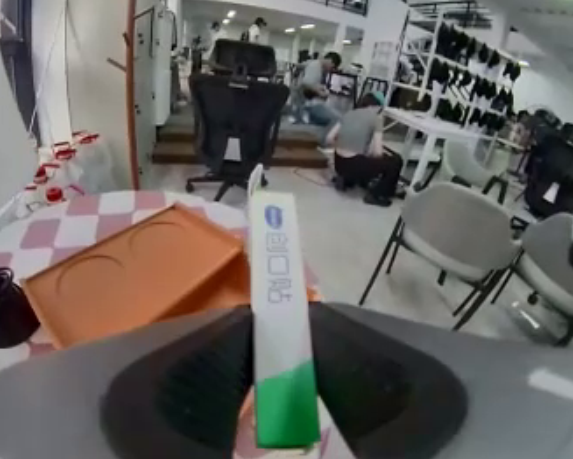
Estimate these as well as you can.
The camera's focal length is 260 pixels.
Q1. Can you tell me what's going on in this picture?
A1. A gripper holds a slim white and green packet near a table with an orange tray, while people sit and work in a large room with chairs and shelves behind.

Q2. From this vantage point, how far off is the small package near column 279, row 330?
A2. 11 centimeters

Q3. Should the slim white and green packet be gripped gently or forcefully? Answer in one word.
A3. Gently

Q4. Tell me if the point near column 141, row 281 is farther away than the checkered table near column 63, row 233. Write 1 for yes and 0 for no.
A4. 0

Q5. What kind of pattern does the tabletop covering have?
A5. It has a pink and white checkered pattern.

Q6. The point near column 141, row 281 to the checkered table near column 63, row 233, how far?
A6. 25 centimeters

